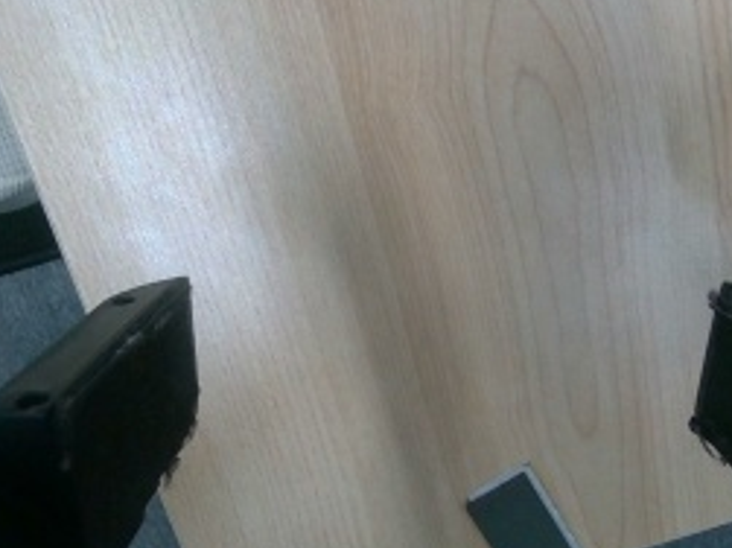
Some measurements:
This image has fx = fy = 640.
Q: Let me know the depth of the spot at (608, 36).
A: Roughly 15.9 cm.
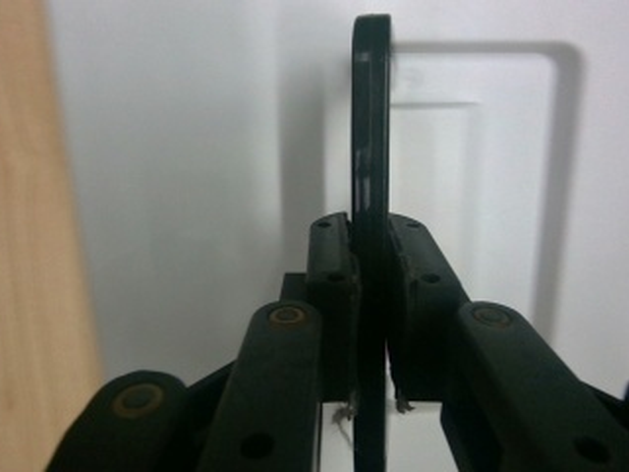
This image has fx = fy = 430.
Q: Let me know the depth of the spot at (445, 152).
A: Roughly 25.4 cm.
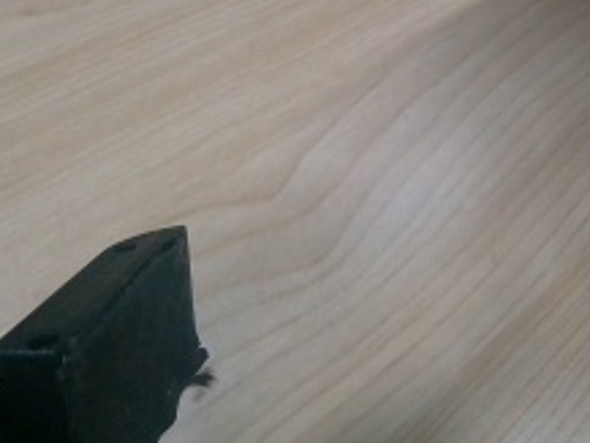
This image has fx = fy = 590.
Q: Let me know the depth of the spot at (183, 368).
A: Roughly 9.7 cm.
